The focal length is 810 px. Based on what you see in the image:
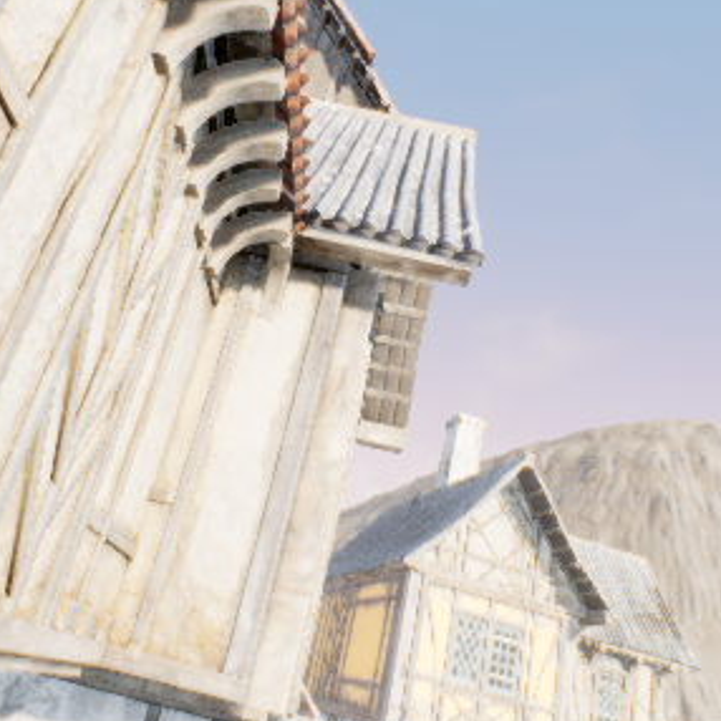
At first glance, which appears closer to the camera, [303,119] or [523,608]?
[303,119]

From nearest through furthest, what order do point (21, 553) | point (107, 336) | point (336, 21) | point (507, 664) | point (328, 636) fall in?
1. point (21, 553)
2. point (107, 336)
3. point (336, 21)
4. point (507, 664)
5. point (328, 636)

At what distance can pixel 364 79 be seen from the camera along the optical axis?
9459mm

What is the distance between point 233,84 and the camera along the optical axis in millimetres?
3982

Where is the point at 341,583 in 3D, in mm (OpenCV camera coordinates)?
(-576, 5897, 23150)

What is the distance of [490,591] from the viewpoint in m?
19.0

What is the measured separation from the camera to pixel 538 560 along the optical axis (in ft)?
64.3

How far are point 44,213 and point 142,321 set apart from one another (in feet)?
4.99

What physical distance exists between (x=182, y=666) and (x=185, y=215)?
2.65 metres

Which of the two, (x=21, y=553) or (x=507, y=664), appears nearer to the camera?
(x=21, y=553)

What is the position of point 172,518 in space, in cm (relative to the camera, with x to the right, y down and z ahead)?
(-121, 96, 531)

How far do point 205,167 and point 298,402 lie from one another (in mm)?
1881

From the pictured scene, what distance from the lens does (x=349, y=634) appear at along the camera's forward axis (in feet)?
69.8

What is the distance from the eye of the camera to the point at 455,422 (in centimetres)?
2493

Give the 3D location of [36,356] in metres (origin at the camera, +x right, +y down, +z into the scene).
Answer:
(-1.24, -0.03, 3.06)

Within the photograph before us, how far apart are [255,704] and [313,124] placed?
5.43 m

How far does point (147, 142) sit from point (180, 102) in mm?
420

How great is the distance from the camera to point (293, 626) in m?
5.26

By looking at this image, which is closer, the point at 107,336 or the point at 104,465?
the point at 107,336

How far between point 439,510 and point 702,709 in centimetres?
5567

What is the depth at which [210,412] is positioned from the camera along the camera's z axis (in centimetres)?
557

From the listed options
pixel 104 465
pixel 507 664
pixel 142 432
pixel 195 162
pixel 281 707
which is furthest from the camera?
pixel 507 664

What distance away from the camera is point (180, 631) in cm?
512
